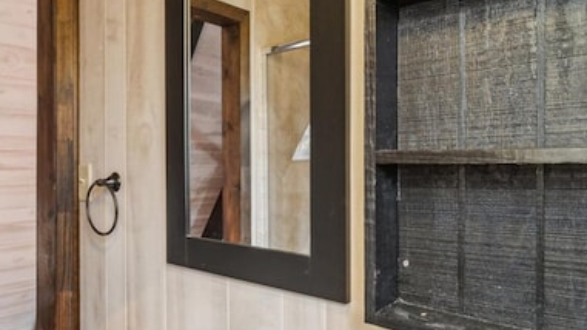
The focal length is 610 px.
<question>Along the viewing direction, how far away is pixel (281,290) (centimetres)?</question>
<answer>128.7 cm</answer>
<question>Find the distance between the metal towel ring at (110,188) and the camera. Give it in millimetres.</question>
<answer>1719 mm</answer>
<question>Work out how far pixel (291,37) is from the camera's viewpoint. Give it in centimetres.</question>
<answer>124.8 cm</answer>
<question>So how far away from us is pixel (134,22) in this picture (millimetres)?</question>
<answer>1622 mm</answer>
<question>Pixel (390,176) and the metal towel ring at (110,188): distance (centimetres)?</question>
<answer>87.2 cm</answer>
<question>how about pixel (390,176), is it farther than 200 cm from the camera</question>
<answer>no</answer>
